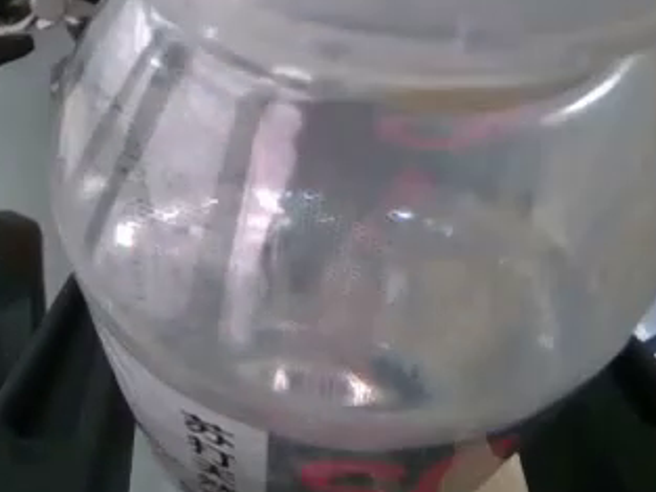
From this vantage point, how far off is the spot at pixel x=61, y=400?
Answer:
Roughly 8.3 centimeters.
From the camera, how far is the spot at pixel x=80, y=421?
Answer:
Roughly 8.0 centimeters.
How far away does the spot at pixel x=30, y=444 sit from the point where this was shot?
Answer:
Roughly 7.6 centimeters.
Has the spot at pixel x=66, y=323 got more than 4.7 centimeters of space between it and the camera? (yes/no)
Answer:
Yes.
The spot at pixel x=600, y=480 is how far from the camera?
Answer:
Roughly 8.3 centimeters.
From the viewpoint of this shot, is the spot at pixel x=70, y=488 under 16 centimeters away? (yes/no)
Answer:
Yes.
